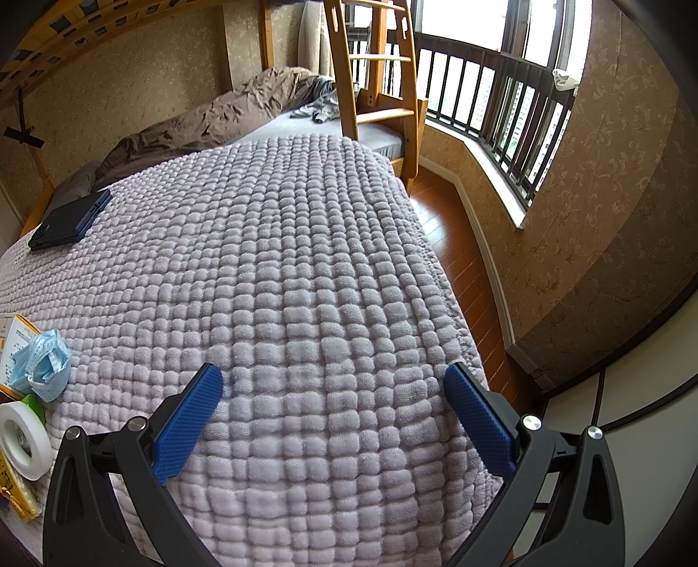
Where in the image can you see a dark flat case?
(70, 220)

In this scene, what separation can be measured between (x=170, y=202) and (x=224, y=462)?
0.643ft

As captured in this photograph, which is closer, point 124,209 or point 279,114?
point 124,209

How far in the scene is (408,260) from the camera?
0.14m

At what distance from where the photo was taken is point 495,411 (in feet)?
0.23

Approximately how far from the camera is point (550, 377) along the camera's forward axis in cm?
79.8

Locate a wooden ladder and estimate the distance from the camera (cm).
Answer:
[370,66], 96.0 cm

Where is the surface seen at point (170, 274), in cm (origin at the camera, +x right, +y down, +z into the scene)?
(-9.8, -1.1, 13.8)

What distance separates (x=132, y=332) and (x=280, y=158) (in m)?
0.18

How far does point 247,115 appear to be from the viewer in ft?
4.03

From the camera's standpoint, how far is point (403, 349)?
114mm

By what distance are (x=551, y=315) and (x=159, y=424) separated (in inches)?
39.11

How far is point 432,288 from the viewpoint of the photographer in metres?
0.13

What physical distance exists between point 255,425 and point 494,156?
1678 mm

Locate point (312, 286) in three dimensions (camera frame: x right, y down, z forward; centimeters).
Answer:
(-1.2, -0.3, 13.2)

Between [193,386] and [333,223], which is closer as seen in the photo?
[193,386]

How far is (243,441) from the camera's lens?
0.09 m

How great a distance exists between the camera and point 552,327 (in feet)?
2.31

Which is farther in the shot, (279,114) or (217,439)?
(279,114)

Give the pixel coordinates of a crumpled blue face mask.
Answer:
(42,364)
